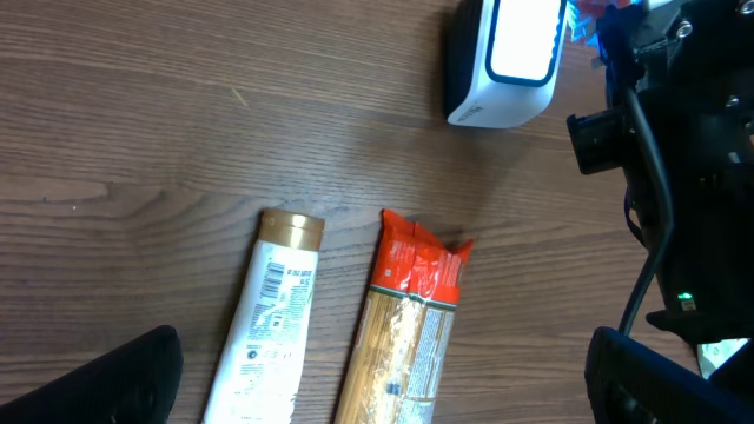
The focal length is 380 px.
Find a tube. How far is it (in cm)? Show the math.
Pixel: (260, 369)
Edges: (235, 314), (306, 332)
Size in the image = sqrt((306 - 235)**2 + (332 - 314)**2) = 73 px
Actual size ~ 5.5 cm
Distance from the camera = focal length * actual size / size in the image = 380 * 5.5 / 73 = 28.6 cm
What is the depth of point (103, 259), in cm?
28.2
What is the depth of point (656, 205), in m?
0.194
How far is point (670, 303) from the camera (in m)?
0.184
